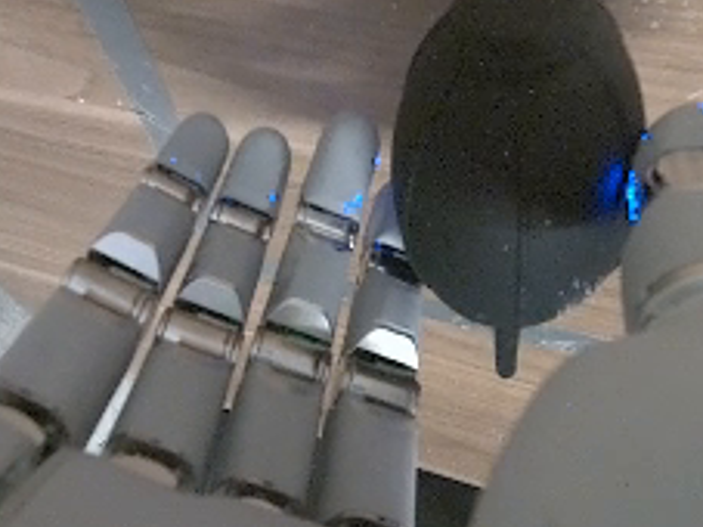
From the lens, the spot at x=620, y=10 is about 165 mm away.
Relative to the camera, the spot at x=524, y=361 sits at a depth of 316 mm.
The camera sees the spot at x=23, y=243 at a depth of 403 mm.
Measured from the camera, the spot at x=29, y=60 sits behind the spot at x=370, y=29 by 60 mm.
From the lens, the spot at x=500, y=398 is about 363 mm away.
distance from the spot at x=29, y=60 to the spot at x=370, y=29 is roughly 136 mm
